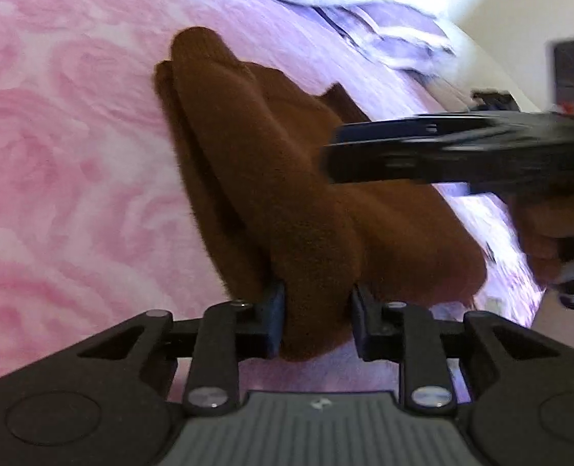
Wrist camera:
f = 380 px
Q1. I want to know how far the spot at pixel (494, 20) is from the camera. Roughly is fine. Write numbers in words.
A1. one hundred eighteen centimetres

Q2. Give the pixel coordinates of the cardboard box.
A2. not in the image

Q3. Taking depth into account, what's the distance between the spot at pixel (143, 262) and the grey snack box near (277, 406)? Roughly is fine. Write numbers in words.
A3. not in view

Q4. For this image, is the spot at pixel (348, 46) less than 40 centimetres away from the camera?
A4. no

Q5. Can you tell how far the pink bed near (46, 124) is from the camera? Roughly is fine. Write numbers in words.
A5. seventeen centimetres

